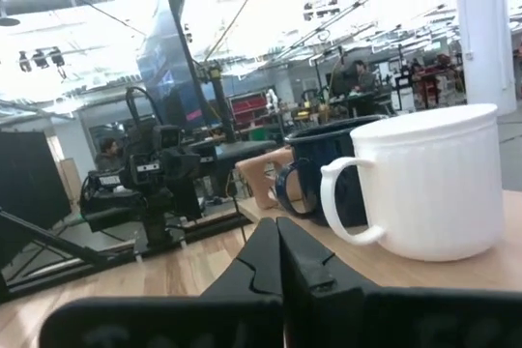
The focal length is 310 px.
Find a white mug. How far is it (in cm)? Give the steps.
Position in the image: (427, 184)
Edges: (320, 191), (501, 180)
Size in the image = √((501 − 320)² + (191 − 180)²) = 181 px
Physical size ≈ 10.8 cm
Distance from the camera = focal length × physical size / size in the image = 310 × 10.8 / 181 = 18.5 cm
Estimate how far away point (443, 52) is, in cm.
478.5
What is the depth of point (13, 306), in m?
0.663
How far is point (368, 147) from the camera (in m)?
0.200
